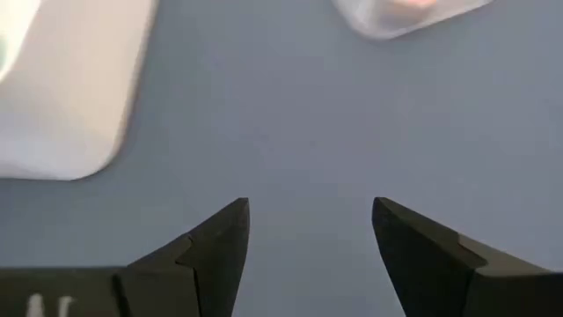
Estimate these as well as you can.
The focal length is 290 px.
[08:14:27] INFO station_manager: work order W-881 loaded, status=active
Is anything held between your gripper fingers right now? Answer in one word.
No
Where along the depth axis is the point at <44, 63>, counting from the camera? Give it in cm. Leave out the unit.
10.3
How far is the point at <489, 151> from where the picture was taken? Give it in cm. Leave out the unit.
18.4
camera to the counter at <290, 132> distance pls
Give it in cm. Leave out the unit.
17.9
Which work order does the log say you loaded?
The log says work order W-881 was loaded.
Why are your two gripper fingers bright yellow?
They aren't yellow; my gripper fingers are black or very dark.
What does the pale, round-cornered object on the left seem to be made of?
Probably plastic
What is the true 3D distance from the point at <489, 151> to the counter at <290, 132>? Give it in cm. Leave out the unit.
13.1
